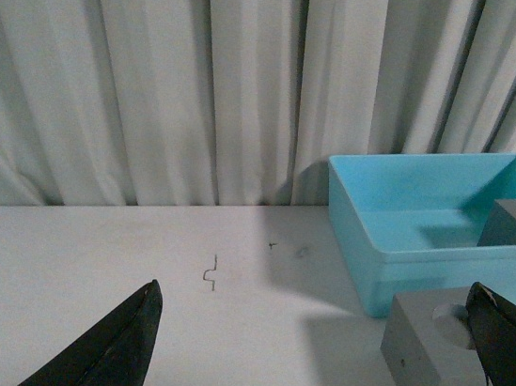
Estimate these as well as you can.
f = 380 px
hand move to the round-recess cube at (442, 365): 12 cm to the right, then 17 cm down, then 10 cm forward
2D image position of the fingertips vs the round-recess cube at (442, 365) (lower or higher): higher
